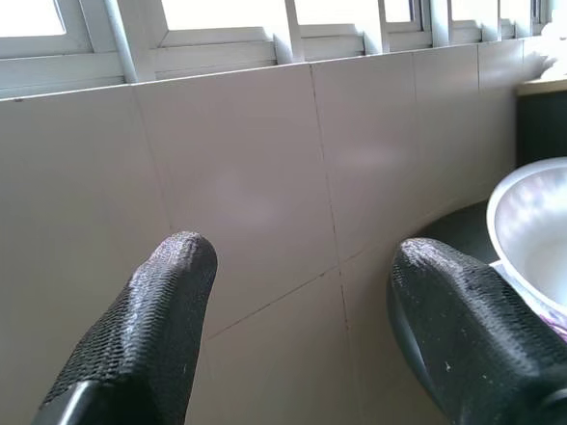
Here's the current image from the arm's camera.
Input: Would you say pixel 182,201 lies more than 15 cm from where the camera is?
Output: yes
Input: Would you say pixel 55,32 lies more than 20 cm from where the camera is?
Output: yes
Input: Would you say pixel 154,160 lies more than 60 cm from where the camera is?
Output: no
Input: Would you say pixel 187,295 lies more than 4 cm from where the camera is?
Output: yes
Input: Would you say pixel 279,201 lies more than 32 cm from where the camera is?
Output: yes
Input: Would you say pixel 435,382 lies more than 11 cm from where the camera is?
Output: no
